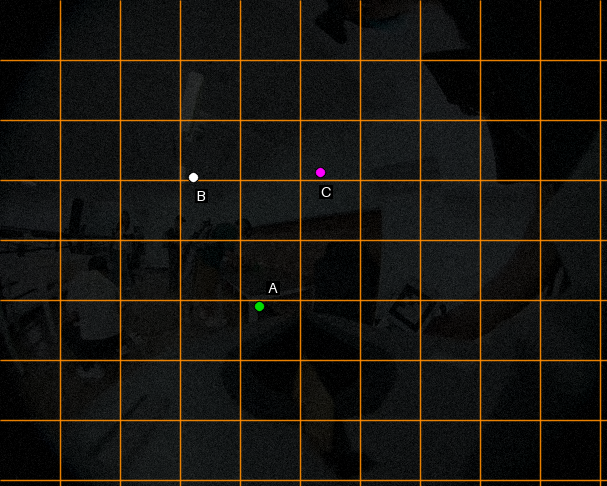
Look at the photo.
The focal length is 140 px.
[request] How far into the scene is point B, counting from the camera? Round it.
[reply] 375 cm
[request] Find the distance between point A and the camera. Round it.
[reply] 226 cm
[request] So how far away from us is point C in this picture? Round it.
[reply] 144 cm
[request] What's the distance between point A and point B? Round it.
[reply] 445 cm
